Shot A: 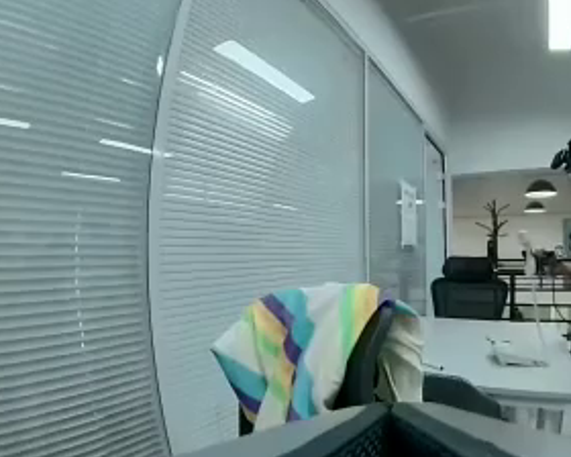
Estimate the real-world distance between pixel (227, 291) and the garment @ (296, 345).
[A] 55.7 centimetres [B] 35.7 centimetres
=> [A]
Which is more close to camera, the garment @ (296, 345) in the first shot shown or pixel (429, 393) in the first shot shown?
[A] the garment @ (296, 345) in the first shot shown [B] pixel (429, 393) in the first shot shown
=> [A]
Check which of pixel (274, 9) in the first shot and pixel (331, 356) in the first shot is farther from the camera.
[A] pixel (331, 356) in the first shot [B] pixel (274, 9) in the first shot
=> [B]
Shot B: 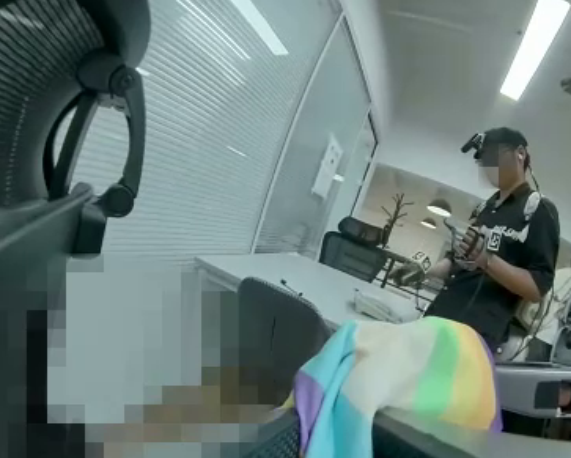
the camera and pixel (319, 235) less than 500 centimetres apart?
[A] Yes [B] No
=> [A]
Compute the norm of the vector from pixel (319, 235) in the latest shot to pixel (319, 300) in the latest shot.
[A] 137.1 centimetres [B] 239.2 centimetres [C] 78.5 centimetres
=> [A]
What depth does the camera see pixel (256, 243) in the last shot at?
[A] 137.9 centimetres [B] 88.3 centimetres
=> [A]
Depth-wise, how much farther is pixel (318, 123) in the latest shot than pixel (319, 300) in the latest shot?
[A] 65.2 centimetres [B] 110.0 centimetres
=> [A]
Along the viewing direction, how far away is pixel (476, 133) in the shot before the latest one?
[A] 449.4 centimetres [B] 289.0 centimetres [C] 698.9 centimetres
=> [B]
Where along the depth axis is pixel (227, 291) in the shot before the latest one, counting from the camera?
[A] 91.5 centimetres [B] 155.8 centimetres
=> [A]
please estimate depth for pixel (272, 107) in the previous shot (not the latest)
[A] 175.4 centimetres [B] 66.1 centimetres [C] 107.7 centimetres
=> [C]
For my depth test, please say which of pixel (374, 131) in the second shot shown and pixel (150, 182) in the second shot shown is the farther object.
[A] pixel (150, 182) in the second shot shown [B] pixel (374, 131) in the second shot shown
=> [B]
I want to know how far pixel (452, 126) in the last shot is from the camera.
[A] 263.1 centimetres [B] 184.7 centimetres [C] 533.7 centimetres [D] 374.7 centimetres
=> [A]
